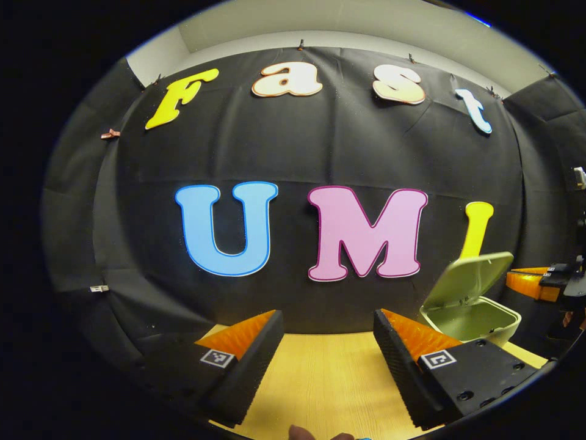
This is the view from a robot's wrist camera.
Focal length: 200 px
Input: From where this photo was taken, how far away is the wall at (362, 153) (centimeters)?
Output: 47.6
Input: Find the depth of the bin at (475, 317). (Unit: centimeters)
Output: 27.5
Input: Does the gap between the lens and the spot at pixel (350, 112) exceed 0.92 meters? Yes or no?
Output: No.
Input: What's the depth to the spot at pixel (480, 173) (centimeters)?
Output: 40.4
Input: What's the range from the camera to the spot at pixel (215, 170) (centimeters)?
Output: 51.5
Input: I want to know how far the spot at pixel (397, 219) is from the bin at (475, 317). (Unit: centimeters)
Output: 40.1
